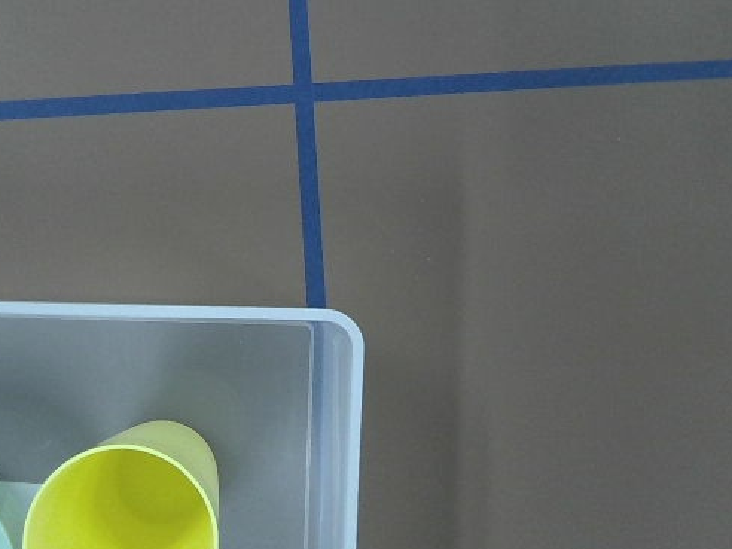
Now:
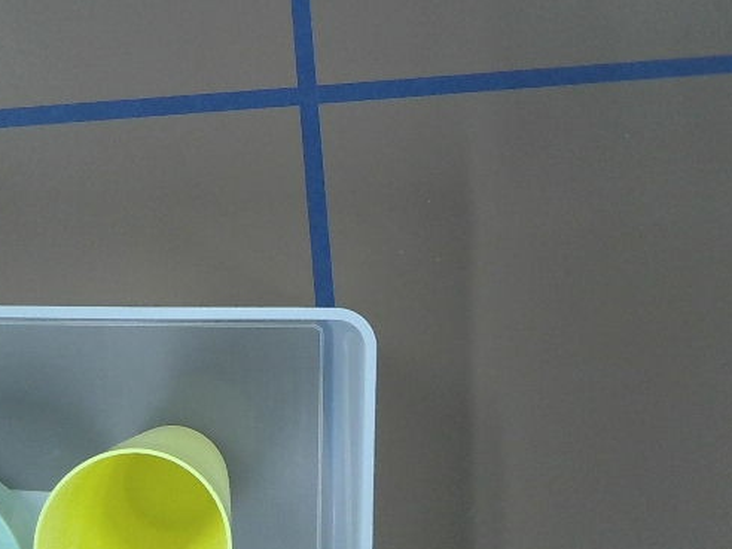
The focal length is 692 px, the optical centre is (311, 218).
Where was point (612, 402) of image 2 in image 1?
[600, 405]
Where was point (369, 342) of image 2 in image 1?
[357, 345]
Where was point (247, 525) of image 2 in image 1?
[236, 520]
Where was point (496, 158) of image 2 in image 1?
[490, 160]
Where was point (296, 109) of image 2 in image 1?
[291, 106]
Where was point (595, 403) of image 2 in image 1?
[584, 406]
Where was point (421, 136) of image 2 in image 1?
[416, 136]
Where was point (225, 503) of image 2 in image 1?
[213, 501]
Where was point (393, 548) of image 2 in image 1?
[380, 545]
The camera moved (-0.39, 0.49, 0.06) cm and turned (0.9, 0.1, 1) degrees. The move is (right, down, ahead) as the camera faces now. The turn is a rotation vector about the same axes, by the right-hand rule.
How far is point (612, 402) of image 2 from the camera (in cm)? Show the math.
Match in image 1: (600, 405)
Lens distortion: small
Without the rotation = (600, 405) rotated by (-0.9, -0.1, -1) degrees = (603, 411)
Shift in x = 603 − 612 = -9 px, too small to triangulate
Estimated depth ≈ 36.1 cm
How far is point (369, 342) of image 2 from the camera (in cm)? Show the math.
Match in image 1: (357, 345)
Lens distortion: small
Without the rotation = (357, 345) rotated by (-0.9, -0.1, -1) degrees = (358, 355)
Shift in y = 355 − 342 = 13 px
Pixels from centre = 355 − 218 = 137 px
Depth = (focal length × move down − pixels from centre × move ahead) ÷ shift = (692 × 0.49 − 137 × 0.06) ÷ 13 = (339.08 − 8.22) ÷ 13 = 330.86 ÷ 13 = 25.5 cm
